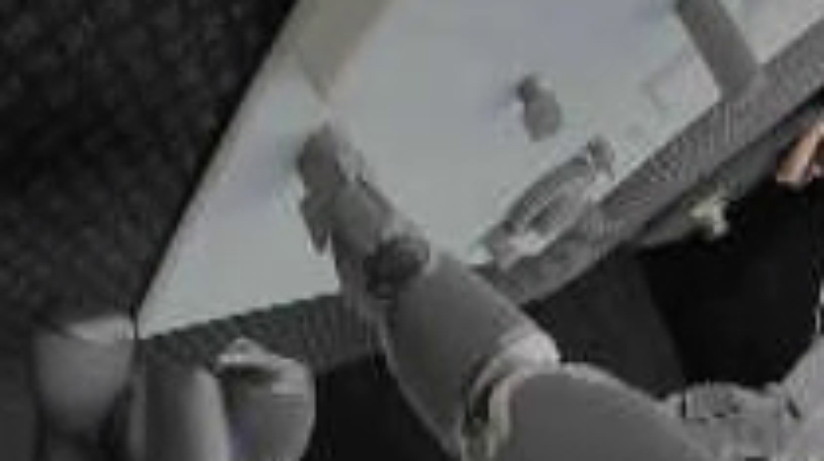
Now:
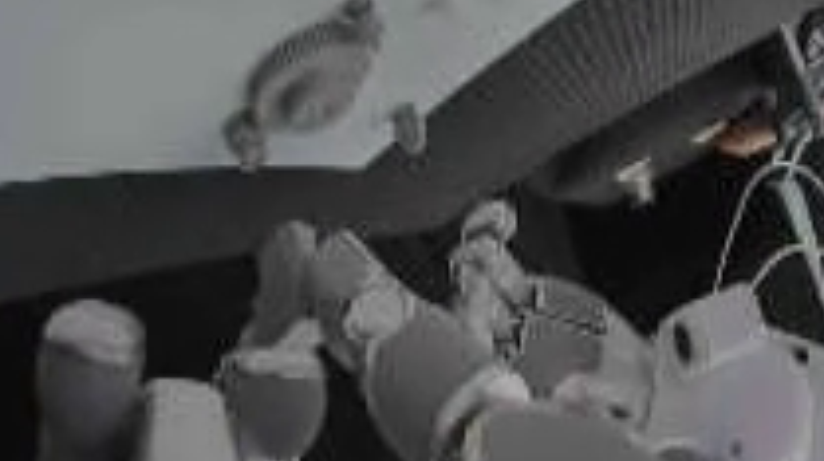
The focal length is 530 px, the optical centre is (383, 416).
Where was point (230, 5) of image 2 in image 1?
[531, 158]
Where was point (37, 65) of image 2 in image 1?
[418, 203]
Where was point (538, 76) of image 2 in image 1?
[670, 163]
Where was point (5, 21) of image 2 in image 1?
[423, 174]
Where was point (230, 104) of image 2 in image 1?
[494, 222]
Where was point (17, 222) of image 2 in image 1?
[325, 321]
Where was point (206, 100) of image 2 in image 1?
[484, 221]
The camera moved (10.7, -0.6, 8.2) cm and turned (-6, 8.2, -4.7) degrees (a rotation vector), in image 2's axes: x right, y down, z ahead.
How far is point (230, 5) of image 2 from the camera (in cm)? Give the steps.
Same point in image 1: (531, 158)
Lens distortion: too large to triangulate
Estimated depth ≈ 17.1 cm
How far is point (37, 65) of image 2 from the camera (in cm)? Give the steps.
Same point in image 1: (418, 203)
Lens distortion: too large to triangulate
Estimated depth ≈ 14.1 cm
